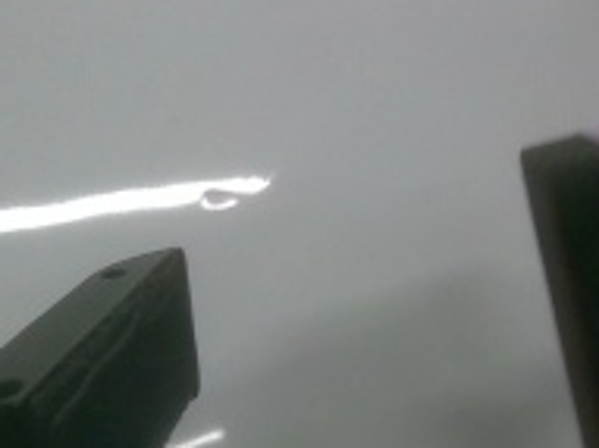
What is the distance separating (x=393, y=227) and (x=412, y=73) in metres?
0.065

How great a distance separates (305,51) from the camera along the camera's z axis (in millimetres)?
238

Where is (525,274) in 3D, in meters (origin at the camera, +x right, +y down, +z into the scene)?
(0.090, 0.020, 0.262)

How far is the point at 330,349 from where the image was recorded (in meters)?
0.212

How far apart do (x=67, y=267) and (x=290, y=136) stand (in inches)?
3.15

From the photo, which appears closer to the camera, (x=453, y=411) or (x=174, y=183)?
(x=174, y=183)

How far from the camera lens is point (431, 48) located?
26.9 centimetres

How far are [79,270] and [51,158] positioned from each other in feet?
0.100

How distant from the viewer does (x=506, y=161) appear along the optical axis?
10.76 inches

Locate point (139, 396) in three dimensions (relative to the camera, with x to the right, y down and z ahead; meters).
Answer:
(-0.019, 0.022, 0.088)

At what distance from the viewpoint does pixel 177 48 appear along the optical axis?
8.45 inches

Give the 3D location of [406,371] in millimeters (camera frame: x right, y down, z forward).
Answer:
(36, 49, 223)

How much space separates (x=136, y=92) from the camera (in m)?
0.205

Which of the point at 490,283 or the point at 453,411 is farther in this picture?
the point at 490,283

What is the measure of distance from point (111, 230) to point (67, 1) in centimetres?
6.6

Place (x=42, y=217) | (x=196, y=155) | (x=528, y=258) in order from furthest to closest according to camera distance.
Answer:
(x=528, y=258) → (x=196, y=155) → (x=42, y=217)

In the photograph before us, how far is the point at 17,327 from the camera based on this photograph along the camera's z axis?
0.576 feet

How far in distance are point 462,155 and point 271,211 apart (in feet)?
0.292

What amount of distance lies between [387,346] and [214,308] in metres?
0.059

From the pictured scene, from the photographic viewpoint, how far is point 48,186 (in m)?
0.187

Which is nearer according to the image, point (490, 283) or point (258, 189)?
point (258, 189)

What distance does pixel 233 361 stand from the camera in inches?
7.76

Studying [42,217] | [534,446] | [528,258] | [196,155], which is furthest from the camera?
[528,258]
